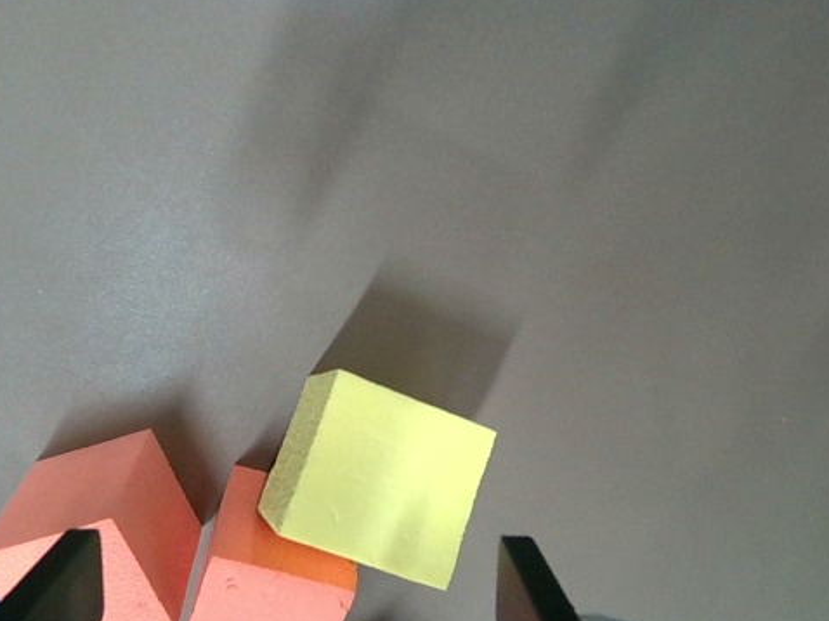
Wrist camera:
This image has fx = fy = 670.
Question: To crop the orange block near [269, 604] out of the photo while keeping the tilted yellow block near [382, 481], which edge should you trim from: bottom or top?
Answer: Bottom.

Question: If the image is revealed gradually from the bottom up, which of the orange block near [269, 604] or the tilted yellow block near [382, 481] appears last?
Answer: The tilted yellow block.

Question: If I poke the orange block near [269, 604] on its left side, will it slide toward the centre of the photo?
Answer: Yes.

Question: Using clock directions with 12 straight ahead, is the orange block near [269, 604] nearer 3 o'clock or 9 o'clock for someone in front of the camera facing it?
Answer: 3 o'clock.

